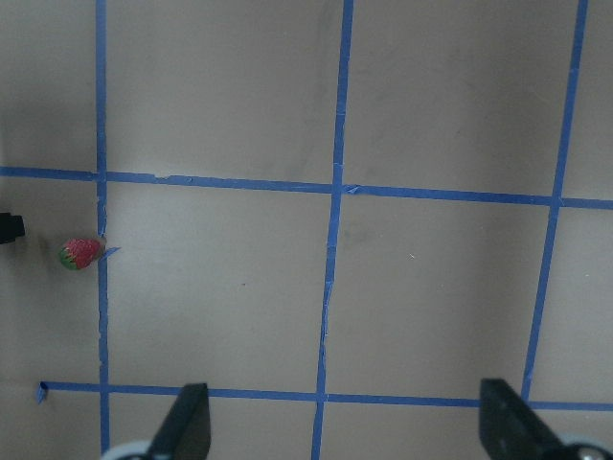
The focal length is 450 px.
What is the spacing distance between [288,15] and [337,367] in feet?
1.229

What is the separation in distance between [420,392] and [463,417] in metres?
0.061

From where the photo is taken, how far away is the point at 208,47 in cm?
44.2

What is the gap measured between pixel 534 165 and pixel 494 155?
45 millimetres

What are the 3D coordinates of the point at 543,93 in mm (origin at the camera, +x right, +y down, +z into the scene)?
(244, -143, 458)

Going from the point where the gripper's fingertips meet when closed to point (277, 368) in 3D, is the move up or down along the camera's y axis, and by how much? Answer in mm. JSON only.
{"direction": "down", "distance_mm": 95}

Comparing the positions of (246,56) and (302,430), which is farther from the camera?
(302,430)

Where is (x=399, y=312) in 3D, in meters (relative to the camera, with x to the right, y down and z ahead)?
(0.102, 0.090, 0.491)

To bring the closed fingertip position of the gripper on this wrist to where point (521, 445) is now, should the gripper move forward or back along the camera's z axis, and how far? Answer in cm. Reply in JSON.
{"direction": "back", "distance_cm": 4.4}

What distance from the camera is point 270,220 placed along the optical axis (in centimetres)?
47.1

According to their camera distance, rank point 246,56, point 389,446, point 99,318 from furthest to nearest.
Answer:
point 389,446, point 99,318, point 246,56

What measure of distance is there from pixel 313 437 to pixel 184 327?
7.69 inches

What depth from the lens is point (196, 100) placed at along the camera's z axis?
0.450 metres

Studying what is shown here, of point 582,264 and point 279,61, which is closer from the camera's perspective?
point 279,61

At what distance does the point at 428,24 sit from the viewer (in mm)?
445

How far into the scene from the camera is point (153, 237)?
18.49 inches

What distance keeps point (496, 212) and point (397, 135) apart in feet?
0.447

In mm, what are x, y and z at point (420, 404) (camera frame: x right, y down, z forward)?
(128, 198, 508)

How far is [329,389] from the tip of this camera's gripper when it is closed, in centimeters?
36.3

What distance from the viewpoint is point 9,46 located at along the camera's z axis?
0.437 metres

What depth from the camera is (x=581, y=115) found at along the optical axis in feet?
1.518

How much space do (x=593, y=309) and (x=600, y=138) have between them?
188 millimetres

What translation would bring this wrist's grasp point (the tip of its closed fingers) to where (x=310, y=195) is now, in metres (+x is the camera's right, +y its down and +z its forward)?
(-0.009, -0.095, 0.308)

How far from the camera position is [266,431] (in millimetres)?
508

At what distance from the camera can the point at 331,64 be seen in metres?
0.448

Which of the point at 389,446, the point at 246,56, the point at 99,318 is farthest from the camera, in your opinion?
the point at 389,446
